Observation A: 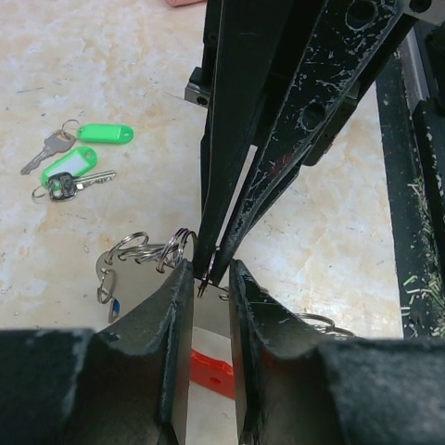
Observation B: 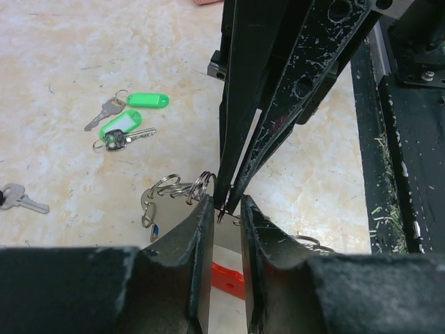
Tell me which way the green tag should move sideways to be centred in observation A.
right
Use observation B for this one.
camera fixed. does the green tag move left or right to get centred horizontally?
right
